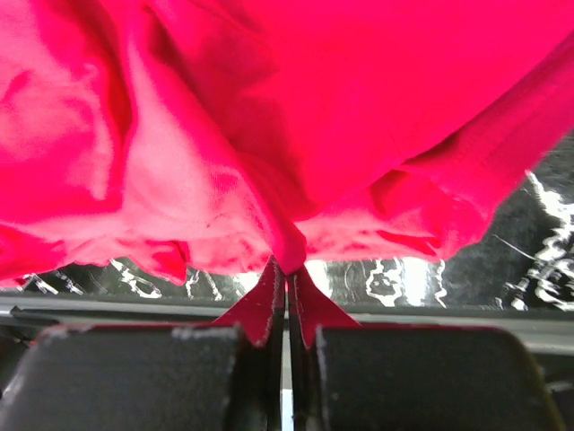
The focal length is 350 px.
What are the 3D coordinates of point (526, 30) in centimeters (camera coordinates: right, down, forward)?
(7.4, -5.9, 10.9)

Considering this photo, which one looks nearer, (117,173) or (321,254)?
(117,173)

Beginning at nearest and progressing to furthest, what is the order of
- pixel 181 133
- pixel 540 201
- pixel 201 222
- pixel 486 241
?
pixel 181 133, pixel 201 222, pixel 540 201, pixel 486 241

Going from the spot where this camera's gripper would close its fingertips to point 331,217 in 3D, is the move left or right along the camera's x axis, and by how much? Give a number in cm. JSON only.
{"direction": "right", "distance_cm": 2.1}

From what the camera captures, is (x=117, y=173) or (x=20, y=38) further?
(x=117, y=173)

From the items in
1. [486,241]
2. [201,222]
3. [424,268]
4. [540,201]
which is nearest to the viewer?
[201,222]

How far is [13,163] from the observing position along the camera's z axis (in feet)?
0.716

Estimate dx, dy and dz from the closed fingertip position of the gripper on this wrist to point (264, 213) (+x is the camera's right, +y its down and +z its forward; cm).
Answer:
(-0.8, -2.2, -1.8)

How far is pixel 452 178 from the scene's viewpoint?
0.129 metres

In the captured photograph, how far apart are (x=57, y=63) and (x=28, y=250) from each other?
217 millimetres

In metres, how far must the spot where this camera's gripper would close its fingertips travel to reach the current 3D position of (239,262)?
0.096

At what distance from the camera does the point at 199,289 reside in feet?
0.977

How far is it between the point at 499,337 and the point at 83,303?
41.8 centimetres

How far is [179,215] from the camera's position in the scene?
15.1 centimetres

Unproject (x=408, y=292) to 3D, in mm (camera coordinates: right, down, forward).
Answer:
(82, 51, 245)

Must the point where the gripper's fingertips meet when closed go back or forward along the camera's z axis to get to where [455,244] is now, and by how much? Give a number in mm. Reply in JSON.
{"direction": "forward", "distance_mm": 40}

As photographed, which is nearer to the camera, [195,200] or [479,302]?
[195,200]

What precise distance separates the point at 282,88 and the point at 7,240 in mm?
275

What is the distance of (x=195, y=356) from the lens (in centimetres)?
3.3

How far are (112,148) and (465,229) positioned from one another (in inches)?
7.00

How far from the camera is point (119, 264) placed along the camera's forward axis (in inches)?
11.76

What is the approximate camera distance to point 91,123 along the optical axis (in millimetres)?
186

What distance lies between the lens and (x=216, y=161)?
0.129 m

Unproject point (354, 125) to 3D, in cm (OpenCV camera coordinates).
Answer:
(2.5, -3.7, 13.8)

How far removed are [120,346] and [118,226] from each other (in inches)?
7.18

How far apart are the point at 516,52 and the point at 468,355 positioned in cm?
11.7

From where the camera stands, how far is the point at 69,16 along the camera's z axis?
13.0 cm
